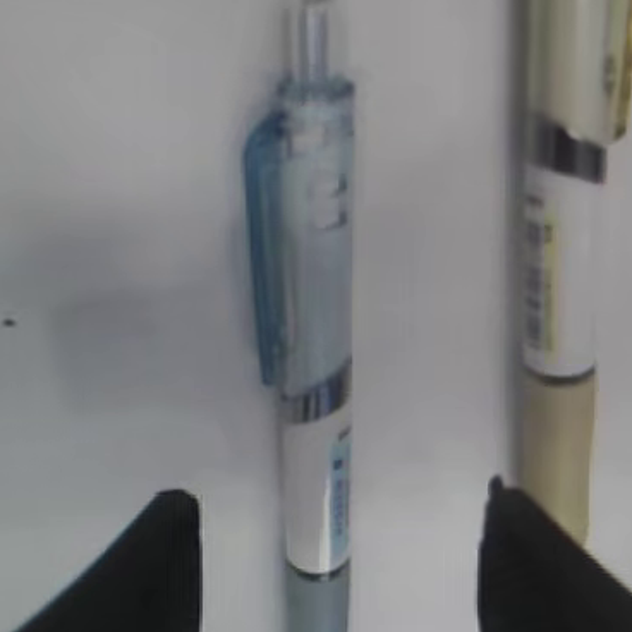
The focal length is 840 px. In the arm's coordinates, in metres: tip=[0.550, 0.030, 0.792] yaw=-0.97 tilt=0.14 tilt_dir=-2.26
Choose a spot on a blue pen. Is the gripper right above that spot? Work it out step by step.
Blue pen: at (316, 462)
Spot straight below the gripper: (334, 458)
Offset right in the image ≈ -0.003 m
Offset up in the image ≈ -0.001 m
Image right, in the arm's axes = (cos(yaw), sin(yaw)) = (cos(-0.97), sin(-0.97)) = (0.565, -0.825)
Image up, in the arm's axes = (-sin(yaw), cos(yaw)) = (0.825, 0.565)
Move = offset right × image right + offset up × image up = -0.003 × (0.565, -0.825) + (-0.001) × (0.825, 0.565) = (-0.003, 0.002) m
New position = tip + move = (0.550, 0.030) + (-0.003, 0.002) = (0.547, 0.032) m
Distance to move = √((-0.003)² + 0.002²) = 0.004 m
Lined up (within 0.02 m)? 0.004 < 0.02, so yes
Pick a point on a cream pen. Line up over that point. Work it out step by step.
Cream pen: at (557, 289)
Spot straight below the gripper: (334, 458)
Offset right in the image ≈ 0.033 m
Offset up in the image ≈ 0.030 m
Image right, in the arm's axes = (cos(yaw), sin(yaw)) = (cos(-0.97), sin(-0.97)) = (0.565, -0.825)
Image up, in the arm's axes = (-sin(yaw), cos(yaw)) = (0.825, 0.565)
Move = offset right × image right + offset up × image up = 0.033 × (0.565, -0.825) + 0.030 × (0.825, 0.565) = (0.043, -0.010) m
New position = tip + move = (0.550, 0.030) + (0.043, -0.010) = (0.593, 0.020) m
Distance to move = √(0.043² + (-0.010)²) = 0.044 m
Already lined up (within 0.02 m)? 0.044 ≥ 0.02, so no
